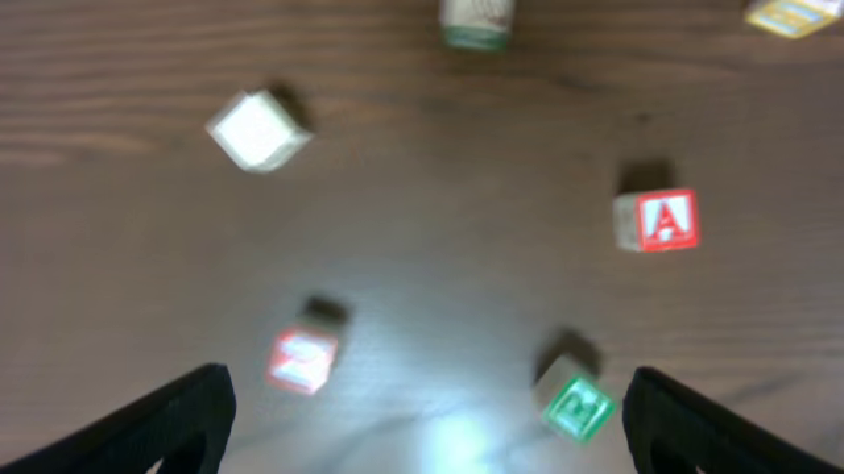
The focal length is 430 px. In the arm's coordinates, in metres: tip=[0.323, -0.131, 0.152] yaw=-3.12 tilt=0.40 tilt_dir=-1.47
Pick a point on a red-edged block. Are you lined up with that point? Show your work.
Red-edged block: at (303, 356)
Where the gripper would land: (432, 277)
Gap right in the picture ~ -0.069 m
Gap up in the picture ~ -0.040 m
Picture right, in the arm's axes = (cos(yaw), sin(yaw)) = (cos(-3.12), sin(-3.12)) = (-1.000, -0.022)
Picture up, in the arm's axes = (-sin(yaw), cos(yaw)) = (0.022, -1.000)
Move = gap right * picture right + gap up * picture up = -0.069 * (-1.000, -0.022) + (-0.040) * (0.022, -1.000) = (0.068, 0.042) m
Goal = tip + move = (0.323, -0.131) + (0.068, 0.042) = (0.391, -0.089) m
Length of the move = sqrt(0.068**2 + 0.042**2) = 0.080 m
Lined up (within 0.02 m)? 0.080 >= 0.02, so no
